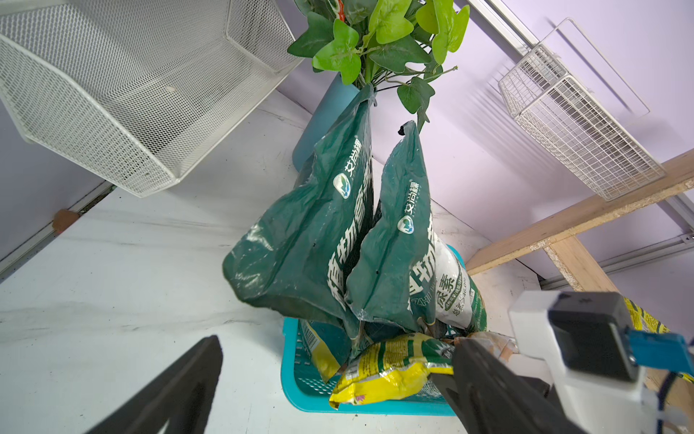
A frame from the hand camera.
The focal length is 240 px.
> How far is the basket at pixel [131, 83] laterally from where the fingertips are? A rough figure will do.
30 cm left
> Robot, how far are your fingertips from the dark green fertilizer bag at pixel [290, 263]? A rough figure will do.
about 5 cm
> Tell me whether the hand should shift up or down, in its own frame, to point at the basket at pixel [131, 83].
up
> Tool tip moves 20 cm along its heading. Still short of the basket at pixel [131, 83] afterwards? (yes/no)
yes
